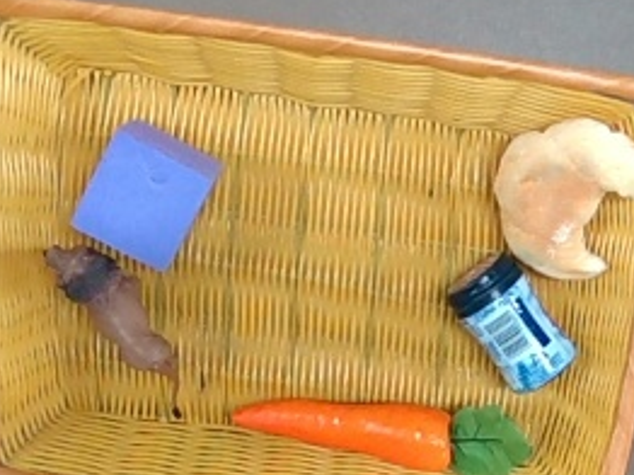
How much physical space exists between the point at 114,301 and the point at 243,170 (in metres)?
0.113

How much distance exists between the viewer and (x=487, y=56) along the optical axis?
520mm

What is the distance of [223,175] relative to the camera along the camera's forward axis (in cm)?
59.5

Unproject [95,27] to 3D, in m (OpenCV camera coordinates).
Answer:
(-0.119, -0.111, 0.536)

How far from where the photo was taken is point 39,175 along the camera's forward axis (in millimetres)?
583

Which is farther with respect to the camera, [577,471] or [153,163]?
[577,471]

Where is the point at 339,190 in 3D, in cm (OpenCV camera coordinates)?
(1.5, -2.8, 59.5)

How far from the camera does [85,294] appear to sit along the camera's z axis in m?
0.548

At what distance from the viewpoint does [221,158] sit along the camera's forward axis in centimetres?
59.5

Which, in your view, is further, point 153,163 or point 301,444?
point 301,444

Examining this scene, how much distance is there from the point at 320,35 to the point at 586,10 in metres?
0.172

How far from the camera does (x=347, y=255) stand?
0.598 m

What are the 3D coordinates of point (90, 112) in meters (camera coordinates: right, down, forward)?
(-0.135, -0.073, 0.592)

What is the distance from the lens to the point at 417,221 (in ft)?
1.949

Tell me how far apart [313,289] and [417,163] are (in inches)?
4.04

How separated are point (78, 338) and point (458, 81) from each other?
0.940 ft

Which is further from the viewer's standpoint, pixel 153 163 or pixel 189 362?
pixel 189 362

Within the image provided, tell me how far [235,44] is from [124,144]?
82 millimetres

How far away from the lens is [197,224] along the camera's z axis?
1.965 feet

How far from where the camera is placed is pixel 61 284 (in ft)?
1.794

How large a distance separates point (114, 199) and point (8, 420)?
153mm
